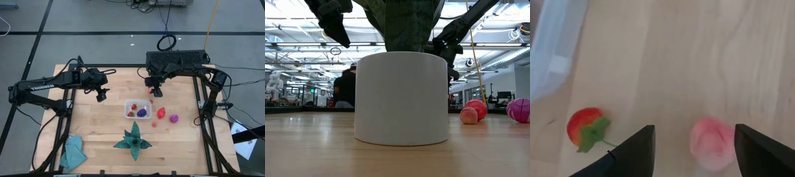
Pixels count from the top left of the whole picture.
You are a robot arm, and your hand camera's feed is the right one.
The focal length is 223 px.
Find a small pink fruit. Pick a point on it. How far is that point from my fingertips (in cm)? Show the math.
Where the fingertips would meet: at (693, 133), depth: about 10.9 cm
Small pink fruit: at (712, 143), depth: about 12.5 cm
Forward = object depth - fingertip depth = 12.5 - 10.9 = 1.6 cm
Right of the fingertips: about 1.2 cm
Down from the fingertips: about 0.8 cm
Total distance = sqrt(forward^2 + right^2 + down^2) = sqrt(1.6^2 + 1.2^2 + 0.8^2) = 2.2 cm
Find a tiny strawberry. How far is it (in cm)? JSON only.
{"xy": [586, 129], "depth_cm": 13.9}
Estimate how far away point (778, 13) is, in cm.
15.1
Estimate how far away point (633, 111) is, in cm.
15.5
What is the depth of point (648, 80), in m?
0.155
